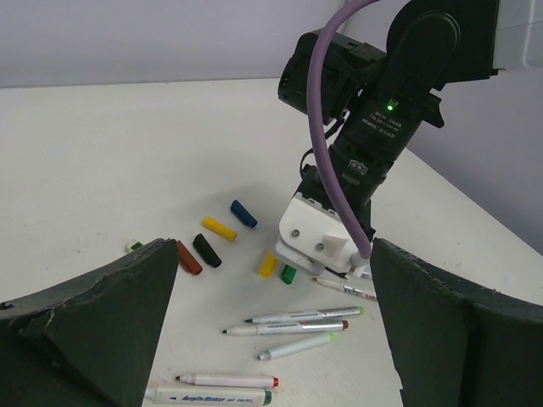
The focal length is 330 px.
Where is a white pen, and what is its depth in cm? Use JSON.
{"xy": [310, 326], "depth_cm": 33.1}
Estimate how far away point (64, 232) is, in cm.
33.1
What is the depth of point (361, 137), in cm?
27.5
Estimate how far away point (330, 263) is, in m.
0.234
